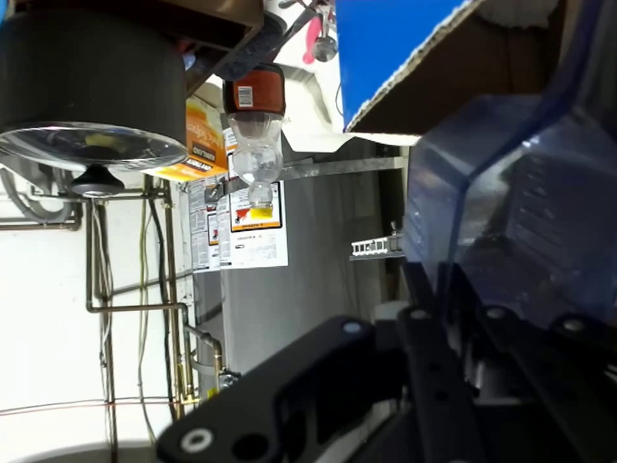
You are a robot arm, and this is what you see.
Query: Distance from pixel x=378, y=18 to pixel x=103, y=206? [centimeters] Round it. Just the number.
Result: 200
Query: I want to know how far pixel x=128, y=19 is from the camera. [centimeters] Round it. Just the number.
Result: 50
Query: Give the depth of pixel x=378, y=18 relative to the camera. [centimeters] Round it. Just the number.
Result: 20
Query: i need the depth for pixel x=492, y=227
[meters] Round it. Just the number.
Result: 0.15
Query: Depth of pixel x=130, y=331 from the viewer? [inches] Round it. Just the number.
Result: 78
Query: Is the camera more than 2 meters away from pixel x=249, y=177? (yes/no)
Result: No.
